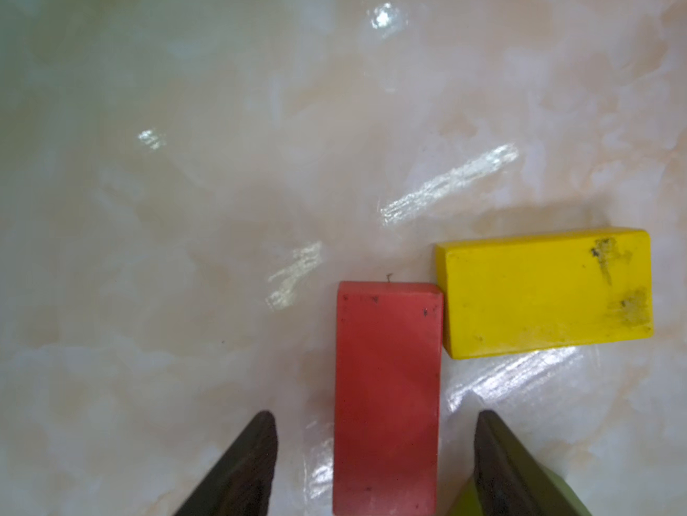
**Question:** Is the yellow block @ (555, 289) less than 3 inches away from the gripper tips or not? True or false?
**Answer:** True

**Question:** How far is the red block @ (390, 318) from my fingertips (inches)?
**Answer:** Around 1.1 inches

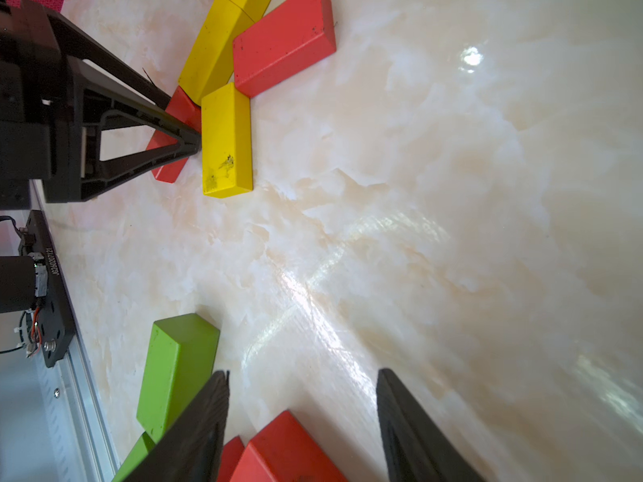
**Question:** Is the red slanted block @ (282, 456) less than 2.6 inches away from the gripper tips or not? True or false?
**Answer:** True

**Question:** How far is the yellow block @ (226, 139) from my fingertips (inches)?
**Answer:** Around 5.1 inches

